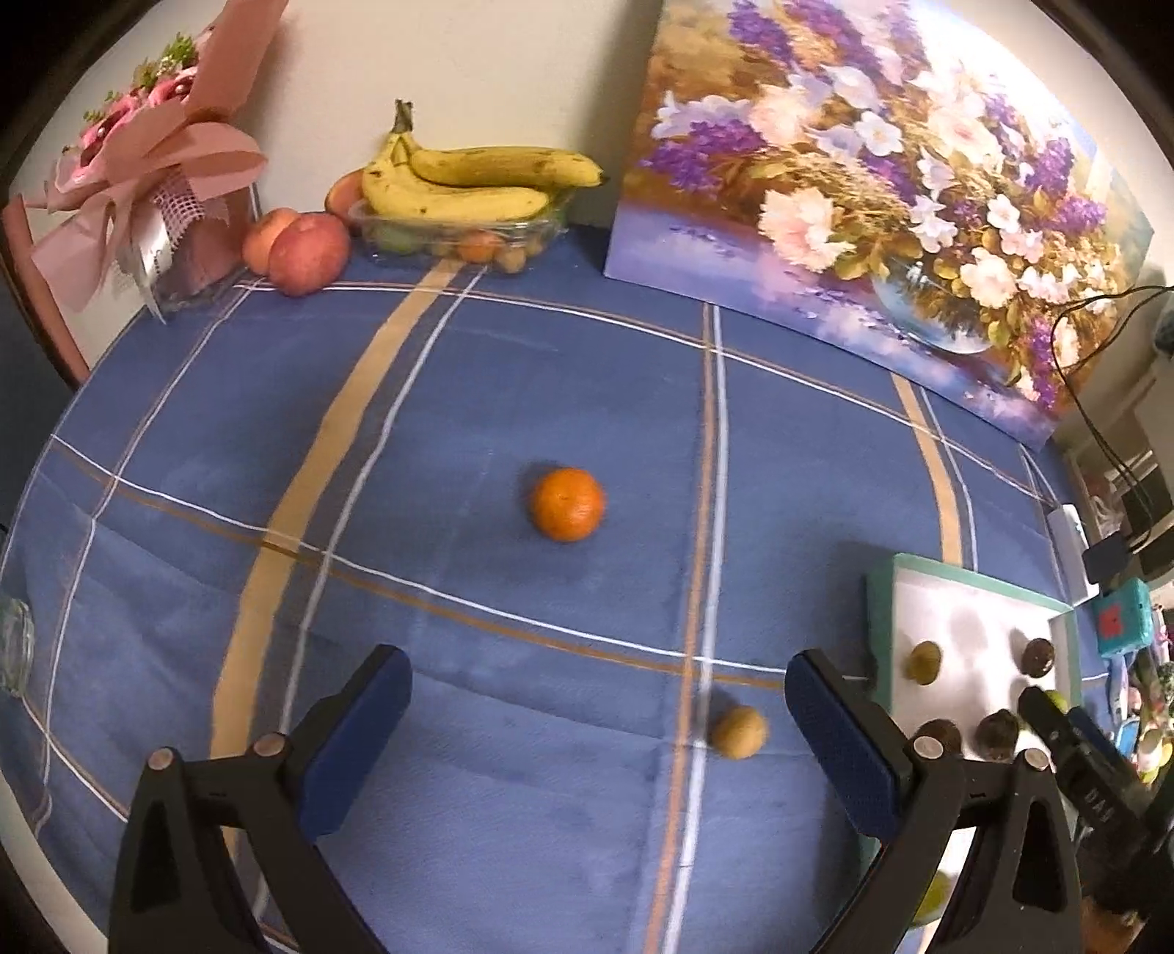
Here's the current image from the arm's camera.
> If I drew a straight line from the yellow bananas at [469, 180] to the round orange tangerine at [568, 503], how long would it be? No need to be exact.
approx 12 inches
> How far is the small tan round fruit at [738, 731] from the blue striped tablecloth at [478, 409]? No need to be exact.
~9 inches
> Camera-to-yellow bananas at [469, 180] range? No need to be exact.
It's roughly 11 inches from the lens.
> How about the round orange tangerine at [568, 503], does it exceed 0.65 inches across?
yes
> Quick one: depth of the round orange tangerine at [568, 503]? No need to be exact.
About 8 inches from the camera.
